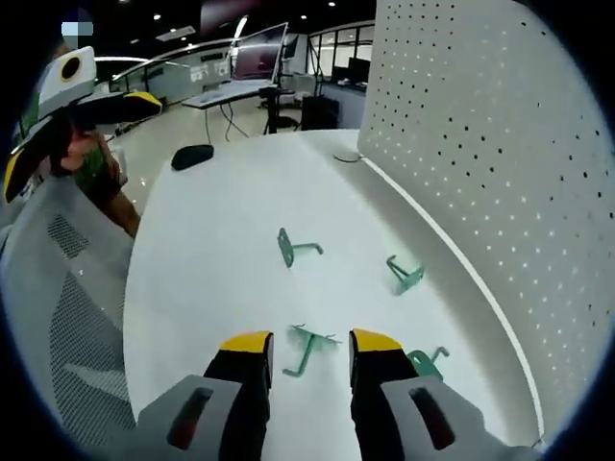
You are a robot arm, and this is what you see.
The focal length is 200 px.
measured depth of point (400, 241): 24 centimetres.
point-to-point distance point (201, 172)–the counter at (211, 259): 22 centimetres.
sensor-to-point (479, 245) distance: 19 centimetres.
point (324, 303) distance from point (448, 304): 14 centimetres.
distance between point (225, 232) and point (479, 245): 32 centimetres.
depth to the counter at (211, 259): 21 centimetres.
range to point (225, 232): 23 centimetres.
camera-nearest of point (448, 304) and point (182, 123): Point (448, 304).
